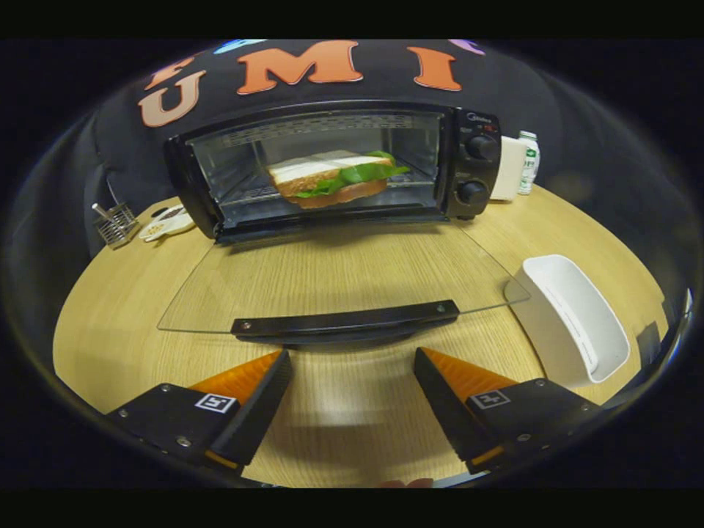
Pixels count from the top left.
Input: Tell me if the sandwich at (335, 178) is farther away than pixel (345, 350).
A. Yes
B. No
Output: A.
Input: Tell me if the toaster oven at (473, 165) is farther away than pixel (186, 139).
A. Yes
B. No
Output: A.
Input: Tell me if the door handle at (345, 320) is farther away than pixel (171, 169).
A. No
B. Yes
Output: A.
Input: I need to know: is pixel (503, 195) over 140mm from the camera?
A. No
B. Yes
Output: B.
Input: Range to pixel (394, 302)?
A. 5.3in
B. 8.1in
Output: B.
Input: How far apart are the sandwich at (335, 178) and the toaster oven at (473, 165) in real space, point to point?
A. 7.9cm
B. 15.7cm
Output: B.
